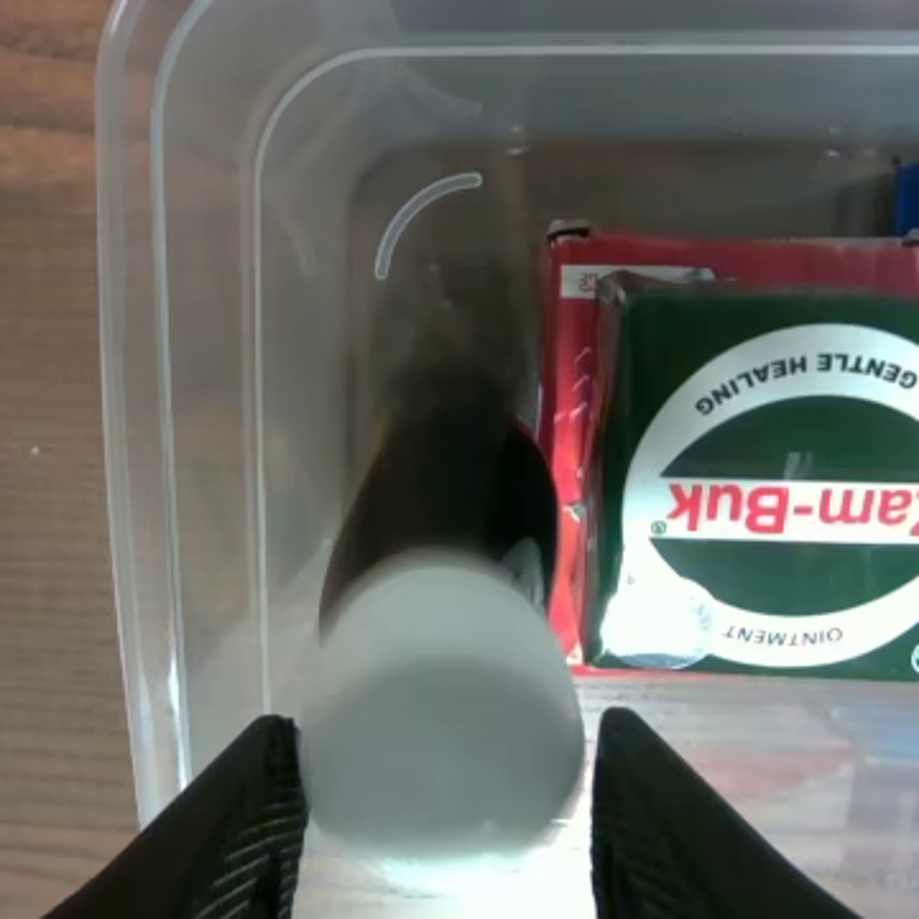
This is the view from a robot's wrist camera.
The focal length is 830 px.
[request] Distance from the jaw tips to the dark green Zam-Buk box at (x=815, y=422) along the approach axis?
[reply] Estimated 0.039 m.
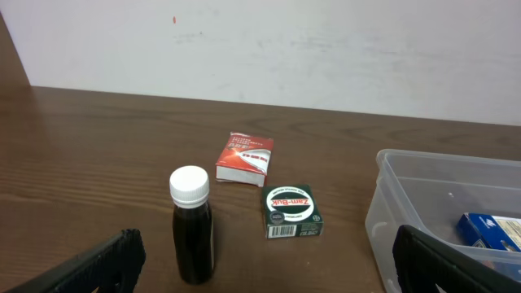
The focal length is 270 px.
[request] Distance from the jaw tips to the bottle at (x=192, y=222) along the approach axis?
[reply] Estimated 0.089 m.
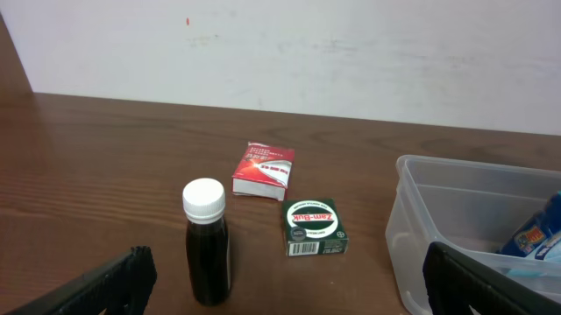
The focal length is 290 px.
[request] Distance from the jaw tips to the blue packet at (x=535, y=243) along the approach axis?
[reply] Estimated 0.121 m.
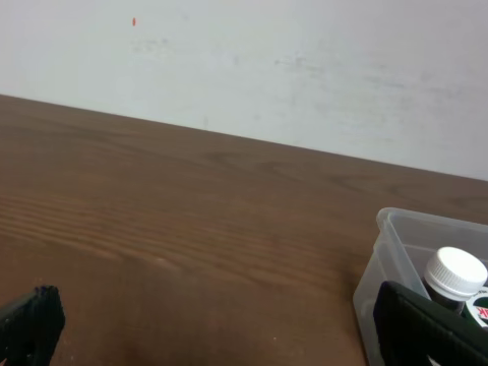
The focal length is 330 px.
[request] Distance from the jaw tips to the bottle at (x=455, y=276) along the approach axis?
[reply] Estimated 0.083 m.
